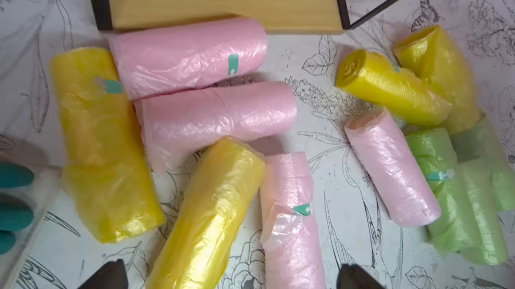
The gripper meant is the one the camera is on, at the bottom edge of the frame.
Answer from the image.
To aim the arm at the pink roll at pixel (179, 58), jog it 1.8 in left and 1.8 in up.
To bring the tool in line with the labelled yellow roll at pixel (386, 86), nudge it right.
Projected onto the approach axis, the distance from the fingertips to the labelled yellow roll at pixel (386, 86) comes to 8.9 in.
